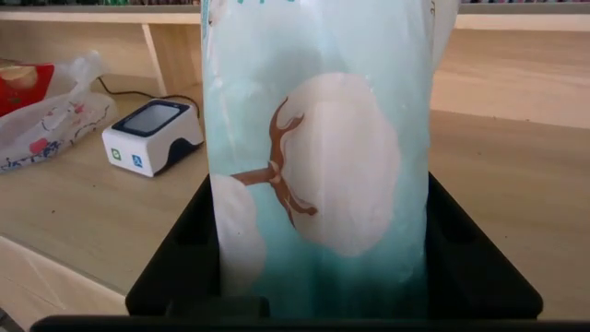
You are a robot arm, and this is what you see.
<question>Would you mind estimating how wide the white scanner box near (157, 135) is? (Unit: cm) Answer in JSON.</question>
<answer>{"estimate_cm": 14.5}</answer>
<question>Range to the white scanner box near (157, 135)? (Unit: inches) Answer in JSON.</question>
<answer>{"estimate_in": 16.5}</answer>
